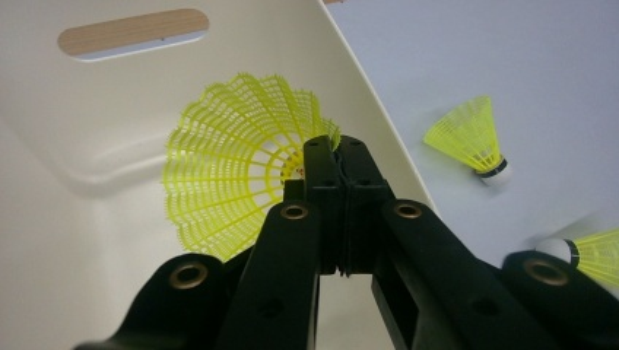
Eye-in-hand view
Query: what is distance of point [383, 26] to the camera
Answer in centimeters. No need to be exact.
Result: Roughly 36 cm from the viewpoint.
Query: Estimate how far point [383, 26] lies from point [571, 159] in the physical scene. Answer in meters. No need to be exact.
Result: About 0.25 m, straight-line.
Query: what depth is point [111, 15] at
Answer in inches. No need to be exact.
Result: 7 in, roughly.
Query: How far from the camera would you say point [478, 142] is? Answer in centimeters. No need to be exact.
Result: Depth: 27 cm.
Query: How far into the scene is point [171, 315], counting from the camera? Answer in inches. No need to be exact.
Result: 2 in.
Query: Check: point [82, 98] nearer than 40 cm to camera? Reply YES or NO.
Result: YES.
